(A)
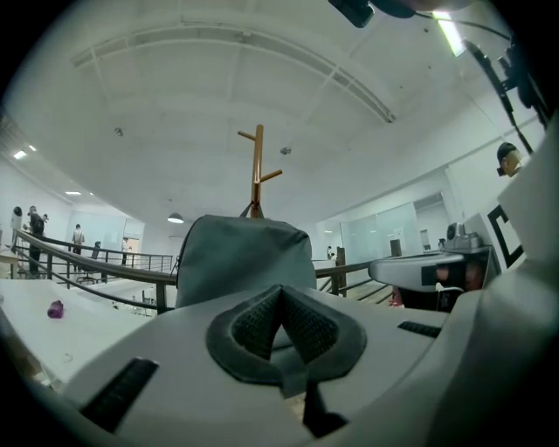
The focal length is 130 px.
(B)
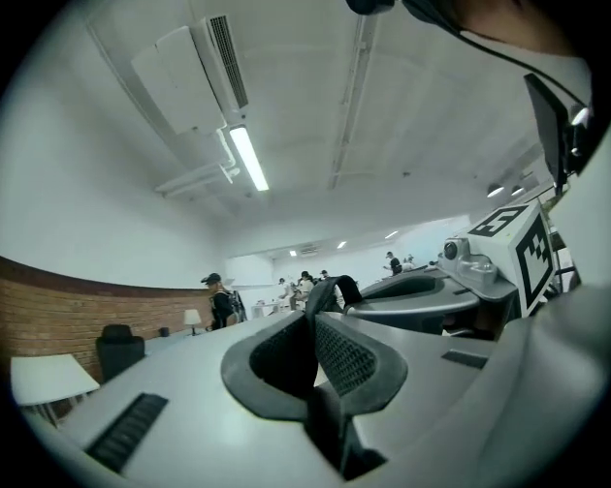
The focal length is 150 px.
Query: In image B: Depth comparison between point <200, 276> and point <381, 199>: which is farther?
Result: It's point <381, 199>.
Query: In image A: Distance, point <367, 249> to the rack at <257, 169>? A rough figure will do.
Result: Approximately 18ft.
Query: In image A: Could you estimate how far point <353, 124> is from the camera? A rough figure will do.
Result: Looks like 8ft.
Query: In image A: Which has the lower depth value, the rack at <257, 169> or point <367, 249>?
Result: It's the rack at <257, 169>.
